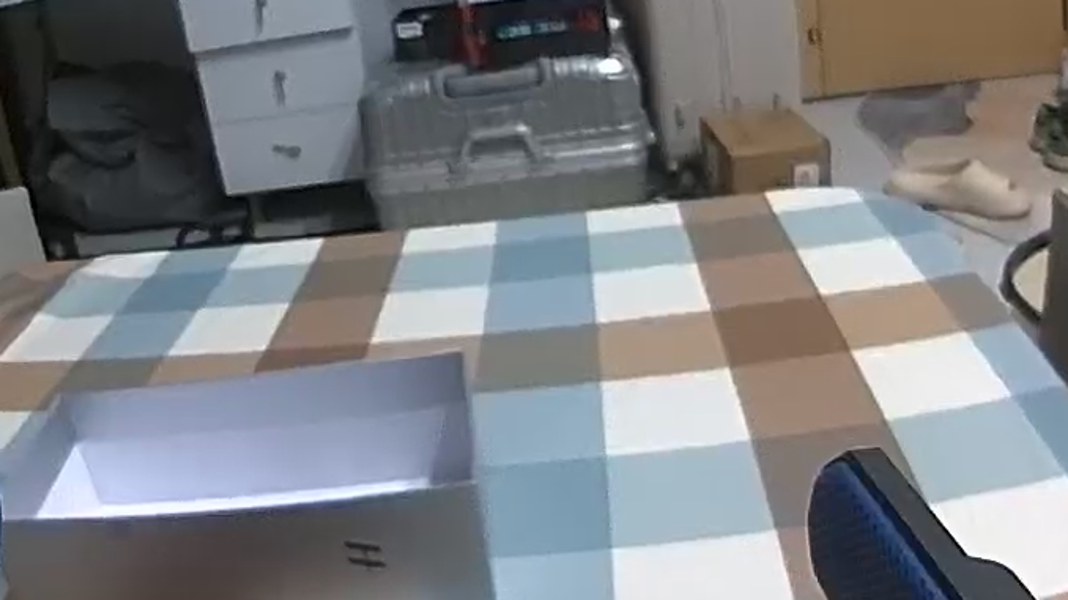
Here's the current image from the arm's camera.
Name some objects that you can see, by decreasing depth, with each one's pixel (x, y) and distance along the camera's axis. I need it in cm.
silver suitcase: [445, 144]; 163.3 cm
brown cardboard box: [750, 151]; 150.8 cm

